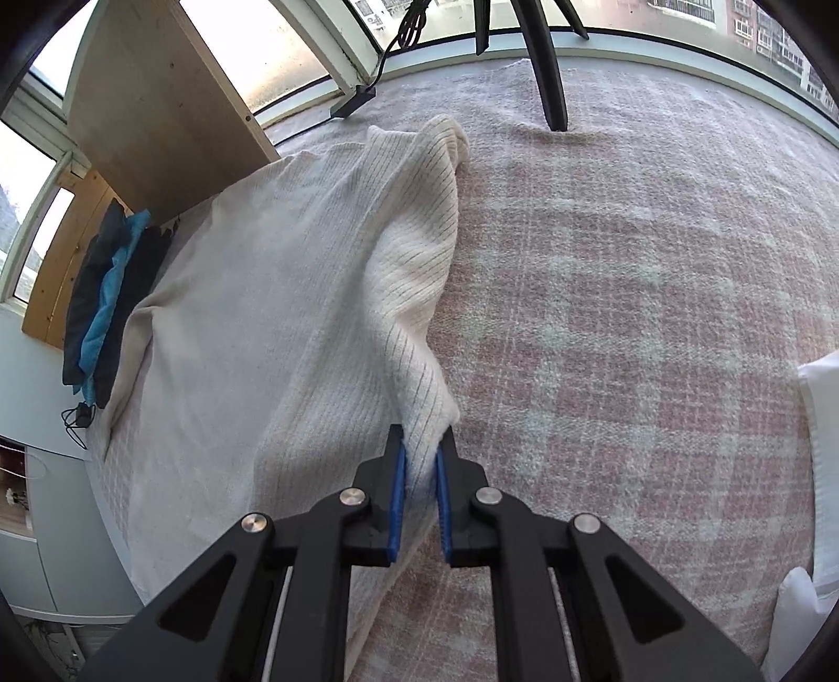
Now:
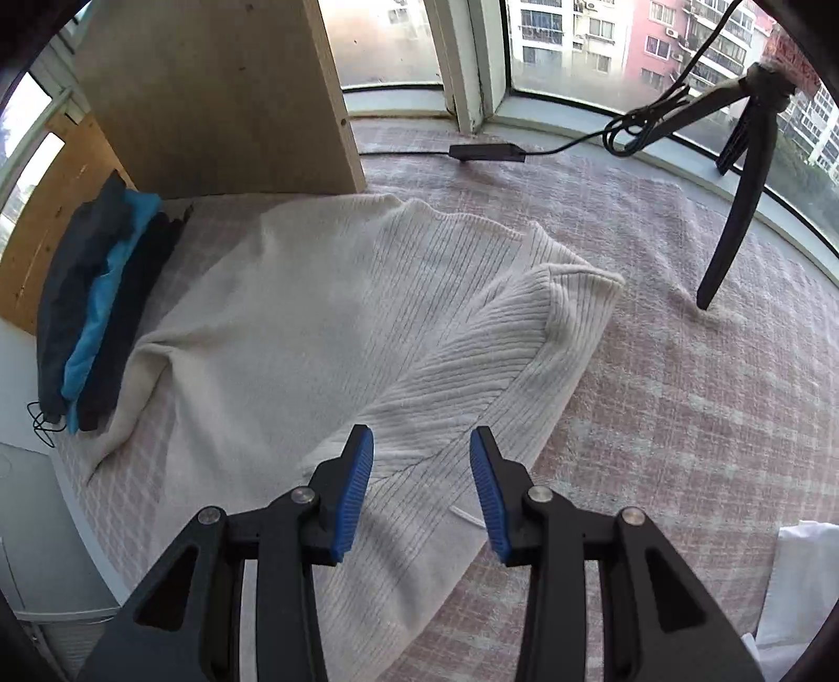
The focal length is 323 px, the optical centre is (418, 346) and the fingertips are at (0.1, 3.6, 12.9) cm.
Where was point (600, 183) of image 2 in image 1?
[453, 86]
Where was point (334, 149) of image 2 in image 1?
[249, 141]
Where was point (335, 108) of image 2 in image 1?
[240, 110]
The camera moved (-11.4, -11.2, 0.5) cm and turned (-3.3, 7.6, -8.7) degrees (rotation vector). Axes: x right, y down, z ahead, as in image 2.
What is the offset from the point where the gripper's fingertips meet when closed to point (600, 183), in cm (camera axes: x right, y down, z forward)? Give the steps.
In image 1: (453, 86)
Lens distortion: too large to triangulate
Depth by eye ~ 21.2 cm
Right of the camera ~ 15.2 cm
Down from the camera ~ -13.6 cm
Offset = (right, down, depth) - fingertips = (15.2, -13.6, 21.2) - (0.1, 3.6, 12.9) = (15.1, -17.2, 8.3) cm
Between the fingers? no
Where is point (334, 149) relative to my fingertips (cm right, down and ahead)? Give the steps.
In image 1: (249, 141)
Lens distortion: too large to triangulate
Depth by eye ~ 21.5 cm
Right of the camera ~ -6.7 cm
Down from the camera ~ -15.6 cm
Offset = (right, down, depth) - fingertips = (-6.7, -15.6, 21.5) - (0.1, 3.6, 12.9) = (-6.8, -19.2, 8.6) cm
Between the fingers? no
